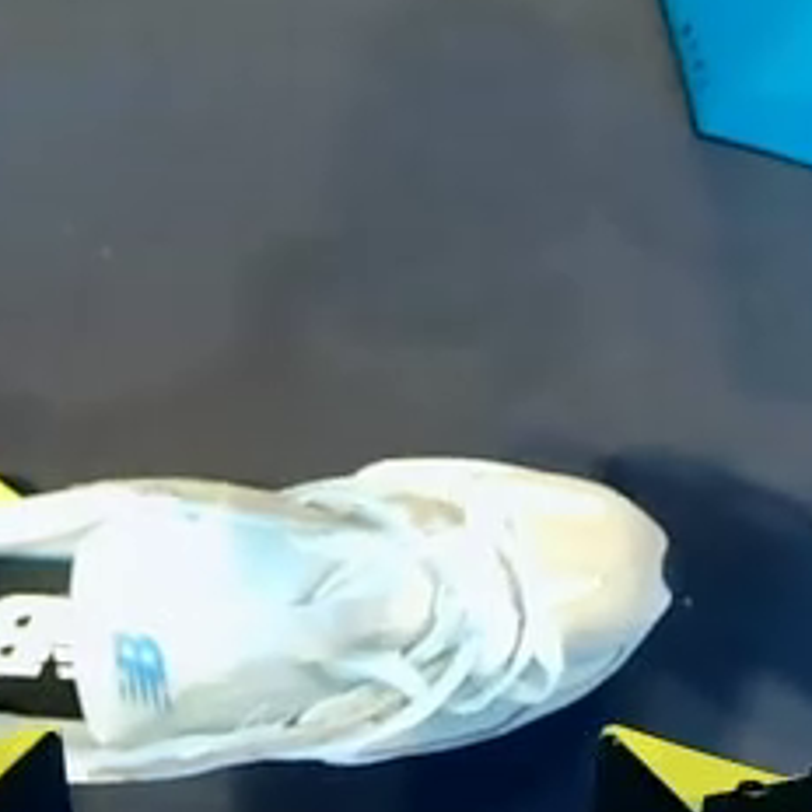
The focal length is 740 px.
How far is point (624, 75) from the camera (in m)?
0.33
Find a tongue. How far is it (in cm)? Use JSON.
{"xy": [218, 607], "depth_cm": 18.8}
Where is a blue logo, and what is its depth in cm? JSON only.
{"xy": [138, 663], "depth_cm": 18.6}
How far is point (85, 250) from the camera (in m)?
0.30
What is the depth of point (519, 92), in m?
0.33
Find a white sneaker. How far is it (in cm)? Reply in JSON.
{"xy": [411, 607], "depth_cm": 19.8}
